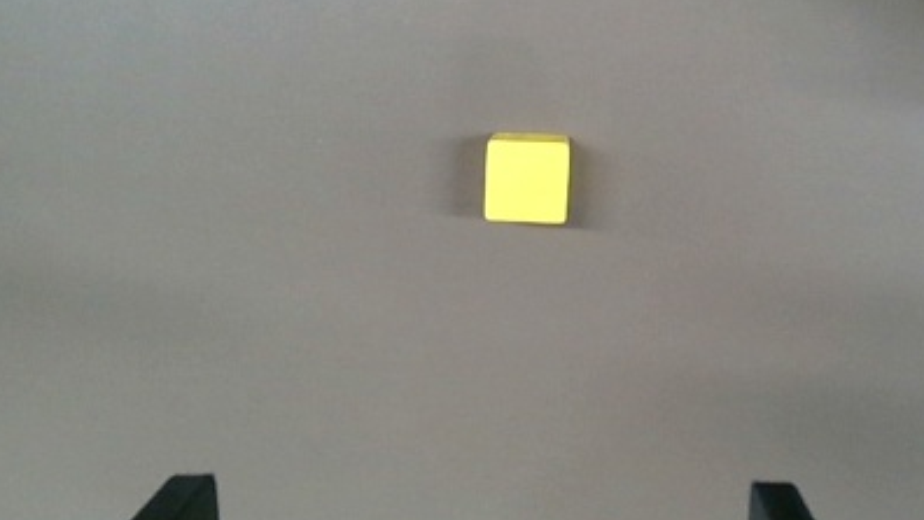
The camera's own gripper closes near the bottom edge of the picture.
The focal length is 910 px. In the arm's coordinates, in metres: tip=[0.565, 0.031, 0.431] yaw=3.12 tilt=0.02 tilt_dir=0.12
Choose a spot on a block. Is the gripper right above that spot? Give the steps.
Block: at (526, 180)
Going straight down, the gripper lands at: (542, 199)
Gap right in the image ~ -0.010 m
Gap up in the image ~ 0.012 m
Image right, in the arm's axes = (cos(yaw), sin(yaw)) = (cos(3.12), sin(3.12)) = (-1.000, 0.022)
Image up, in the arm's axes = (-sin(yaw), cos(yaw)) = (-0.022, -1.000)
Move = gap right * image right + gap up * image up = -0.010 * (-1.000, 0.022) + 0.012 * (-0.022, -1.000) = (0.010, -0.012) m
Goal = tip + move = (0.565, 0.031) + (0.010, -0.012) = (0.575, 0.019) m
Length of the move = sqrt(0.010**2 + (-0.012)**2) = 0.016 m
Lined up (within 0.02 m)? 0.016 < 0.02, so yes
